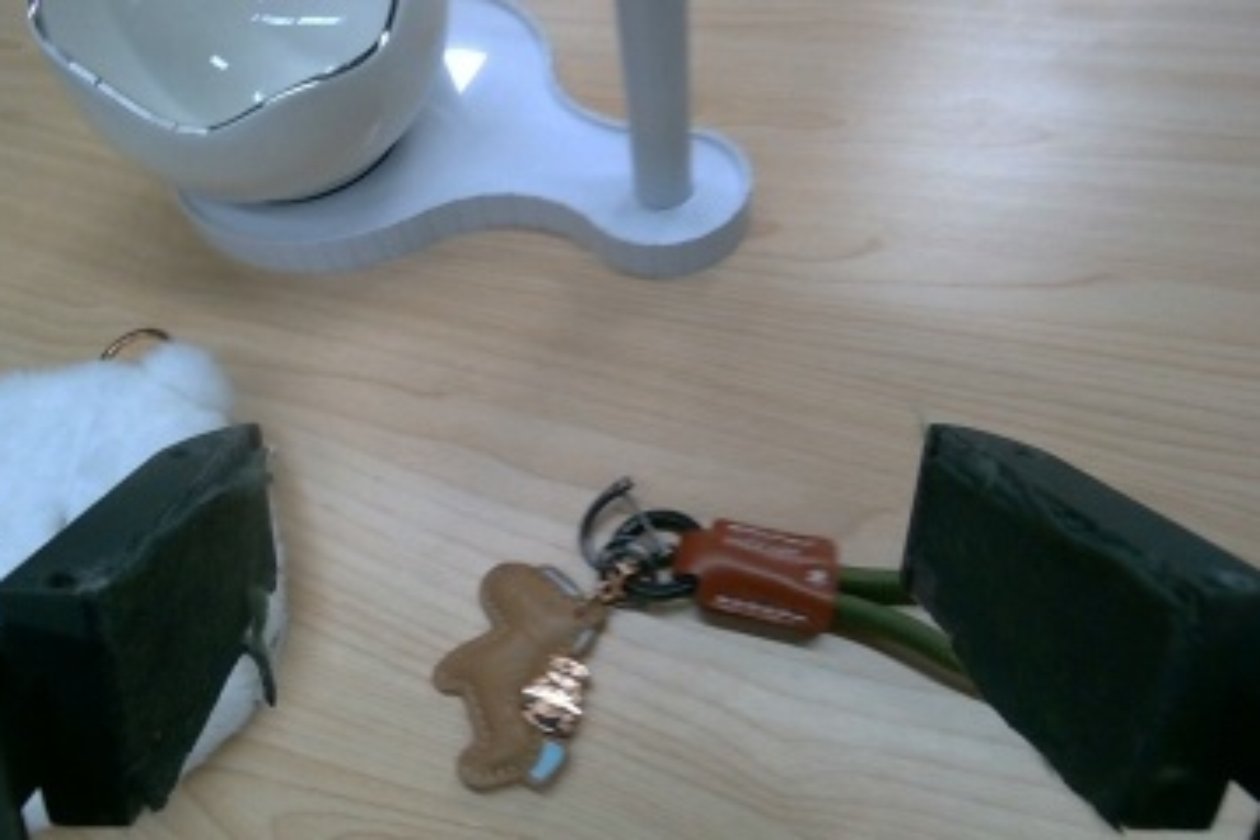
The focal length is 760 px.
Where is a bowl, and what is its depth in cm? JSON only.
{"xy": [176, 78], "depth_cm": 30.0}
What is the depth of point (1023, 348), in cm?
21.8
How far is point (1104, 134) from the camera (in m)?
0.255
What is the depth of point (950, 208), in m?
0.250
